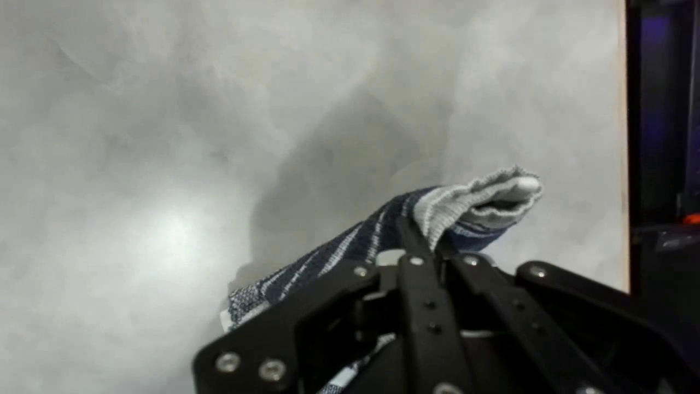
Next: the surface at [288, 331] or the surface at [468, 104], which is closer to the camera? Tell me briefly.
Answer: Looks like the surface at [288, 331].
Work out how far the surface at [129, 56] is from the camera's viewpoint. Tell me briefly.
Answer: 26.9 centimetres.
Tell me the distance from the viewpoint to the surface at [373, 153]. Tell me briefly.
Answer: Depth: 32.8 centimetres.
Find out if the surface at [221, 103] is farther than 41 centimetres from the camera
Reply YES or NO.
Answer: NO.
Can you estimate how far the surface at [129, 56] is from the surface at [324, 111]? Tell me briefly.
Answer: Straight line: 13.7 centimetres.
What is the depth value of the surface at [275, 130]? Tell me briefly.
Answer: Depth: 30.5 centimetres.
